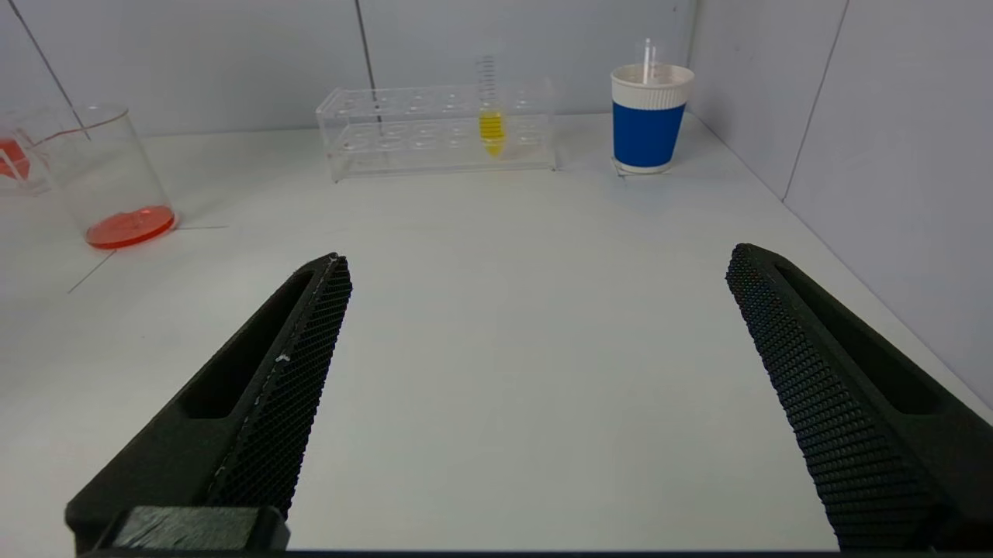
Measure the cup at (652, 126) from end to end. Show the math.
True size ≈ 10.5 cm
Edges: (652, 66), (652, 172)
Apparent size = 172 − 66 = 106 px
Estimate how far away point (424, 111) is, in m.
0.66
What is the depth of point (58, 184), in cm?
40.6
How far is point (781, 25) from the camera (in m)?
0.44
